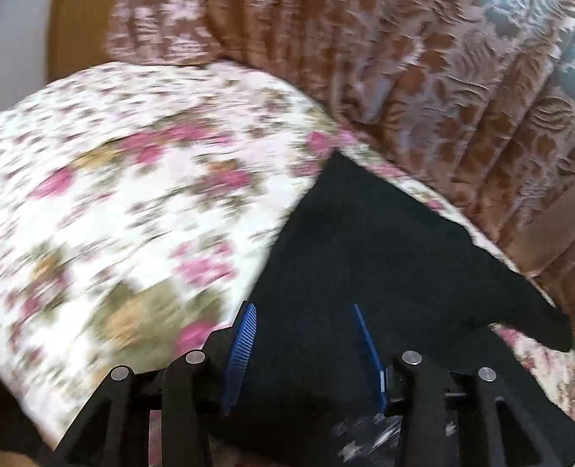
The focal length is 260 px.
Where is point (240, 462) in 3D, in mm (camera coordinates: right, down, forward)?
(-36, 157, 128)

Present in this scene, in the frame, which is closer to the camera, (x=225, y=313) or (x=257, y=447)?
(x=257, y=447)

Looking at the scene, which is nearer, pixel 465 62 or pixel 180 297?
pixel 180 297

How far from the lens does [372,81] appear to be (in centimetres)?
38.3

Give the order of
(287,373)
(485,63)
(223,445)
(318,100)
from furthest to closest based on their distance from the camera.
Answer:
(318,100)
(485,63)
(287,373)
(223,445)

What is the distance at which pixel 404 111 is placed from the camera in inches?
15.38

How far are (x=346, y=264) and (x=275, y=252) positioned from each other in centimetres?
7.4

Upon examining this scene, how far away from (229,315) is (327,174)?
24.0 cm

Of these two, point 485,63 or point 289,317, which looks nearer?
point 289,317

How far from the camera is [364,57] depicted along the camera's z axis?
354 mm

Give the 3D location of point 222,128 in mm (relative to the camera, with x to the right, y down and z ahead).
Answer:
(-96, -152, 352)

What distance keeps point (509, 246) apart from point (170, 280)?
66.7cm

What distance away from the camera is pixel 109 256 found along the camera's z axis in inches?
7.26

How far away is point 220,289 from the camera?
21.4cm

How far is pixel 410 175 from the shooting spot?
48.2 cm

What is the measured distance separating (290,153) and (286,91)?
16.7 centimetres

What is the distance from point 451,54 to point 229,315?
46.6 cm

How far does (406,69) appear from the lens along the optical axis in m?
0.338

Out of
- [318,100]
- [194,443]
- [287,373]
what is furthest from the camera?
[318,100]

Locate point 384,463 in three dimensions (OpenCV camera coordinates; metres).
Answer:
(0.075, 0.186, 0.139)

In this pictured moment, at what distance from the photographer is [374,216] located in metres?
0.320

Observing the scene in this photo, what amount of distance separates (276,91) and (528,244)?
63.1 cm

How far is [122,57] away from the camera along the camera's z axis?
15.57 inches
